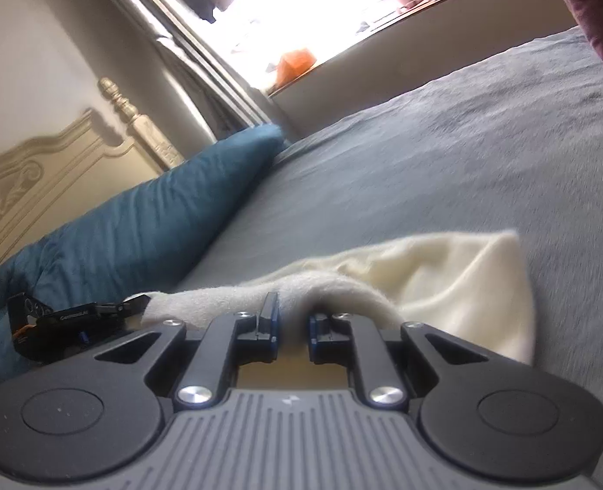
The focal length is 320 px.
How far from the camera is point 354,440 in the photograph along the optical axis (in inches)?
1.92

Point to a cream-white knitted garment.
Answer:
[450, 285]

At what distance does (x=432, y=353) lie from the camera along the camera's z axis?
74 millimetres

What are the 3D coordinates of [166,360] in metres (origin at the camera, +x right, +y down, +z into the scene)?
(-0.034, 0.029, 0.074)

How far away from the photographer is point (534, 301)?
0.21 metres

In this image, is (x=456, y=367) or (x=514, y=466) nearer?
(x=514, y=466)

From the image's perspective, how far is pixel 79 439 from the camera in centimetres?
3.9

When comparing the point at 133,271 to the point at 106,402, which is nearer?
the point at 106,402

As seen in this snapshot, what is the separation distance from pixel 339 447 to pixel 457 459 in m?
0.02

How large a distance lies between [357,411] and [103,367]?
0.06 meters

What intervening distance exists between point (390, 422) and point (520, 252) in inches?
10.47

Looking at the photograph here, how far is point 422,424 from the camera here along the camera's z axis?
0.05 metres

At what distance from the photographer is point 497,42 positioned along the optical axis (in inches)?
39.78

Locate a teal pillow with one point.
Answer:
(119,233)

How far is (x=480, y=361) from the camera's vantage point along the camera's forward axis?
0.235 feet

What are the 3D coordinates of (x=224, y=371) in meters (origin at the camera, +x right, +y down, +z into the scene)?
(-0.017, 0.029, 0.068)

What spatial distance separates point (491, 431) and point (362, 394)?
0.093ft

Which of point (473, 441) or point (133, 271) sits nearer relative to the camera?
point (473, 441)

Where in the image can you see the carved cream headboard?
(2, 198)

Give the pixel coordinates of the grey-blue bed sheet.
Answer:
[459,137]

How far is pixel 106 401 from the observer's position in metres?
0.05
